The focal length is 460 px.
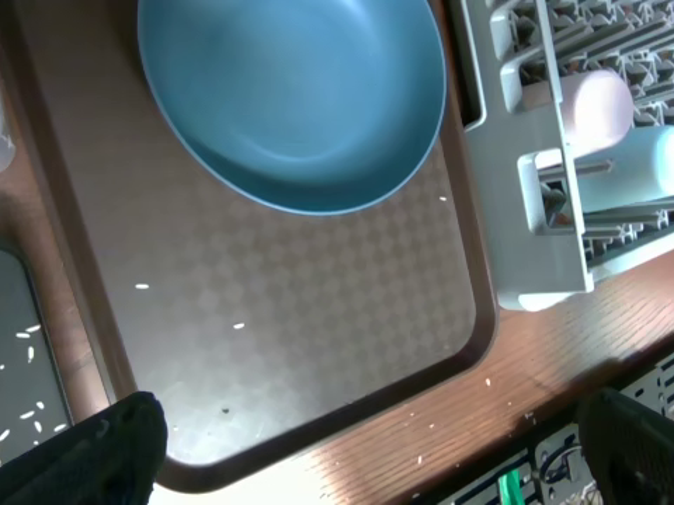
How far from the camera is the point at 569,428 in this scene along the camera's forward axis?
0.42m

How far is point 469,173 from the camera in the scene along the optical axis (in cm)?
38.2

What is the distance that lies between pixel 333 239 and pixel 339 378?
0.11 meters

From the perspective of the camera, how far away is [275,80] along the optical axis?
0.33 m

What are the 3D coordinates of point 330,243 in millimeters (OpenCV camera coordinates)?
(-4, -7, 346)

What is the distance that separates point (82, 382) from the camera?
285mm

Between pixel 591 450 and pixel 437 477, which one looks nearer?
pixel 591 450

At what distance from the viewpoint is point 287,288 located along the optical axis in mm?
333

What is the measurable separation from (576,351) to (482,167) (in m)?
0.23

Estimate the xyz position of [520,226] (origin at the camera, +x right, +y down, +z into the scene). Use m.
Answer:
(0.148, -0.021, 0.359)

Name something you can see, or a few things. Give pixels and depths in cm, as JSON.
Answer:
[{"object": "pink cup", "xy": [596, 104], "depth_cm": 31.4}, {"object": "table", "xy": [590, 349], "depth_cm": 46.5}, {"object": "light blue cup", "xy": [653, 159], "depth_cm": 33.5}]

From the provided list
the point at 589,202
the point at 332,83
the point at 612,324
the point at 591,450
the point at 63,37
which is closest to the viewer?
the point at 591,450

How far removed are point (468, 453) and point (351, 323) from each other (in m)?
0.17

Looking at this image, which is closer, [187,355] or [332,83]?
[187,355]

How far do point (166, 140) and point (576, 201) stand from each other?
0.28 meters

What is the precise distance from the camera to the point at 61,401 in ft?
0.92

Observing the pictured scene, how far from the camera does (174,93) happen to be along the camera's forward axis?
0.28 meters

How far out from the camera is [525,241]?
14.12 inches
